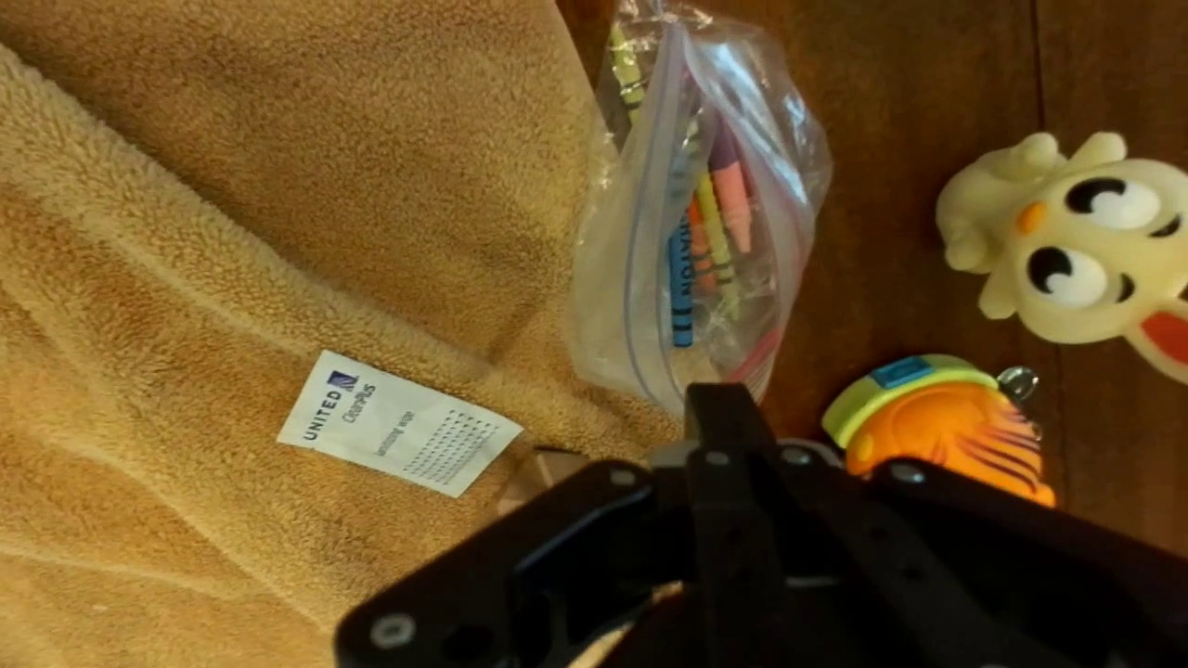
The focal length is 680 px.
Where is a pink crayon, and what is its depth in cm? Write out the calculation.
Position in the image: (724, 156)
Opposite edges: (717, 131), (744, 253)
Apparent size = sqrt((744 - 717)^2 + (253 - 131)^2) = 125 px
True size ≈ 4.6 cm
Depth = focal length * true size / apparent size = 680 * 4.6 / 125 = 25.0 cm
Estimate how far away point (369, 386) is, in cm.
25.3
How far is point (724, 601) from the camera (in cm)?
8.3
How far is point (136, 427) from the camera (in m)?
0.263
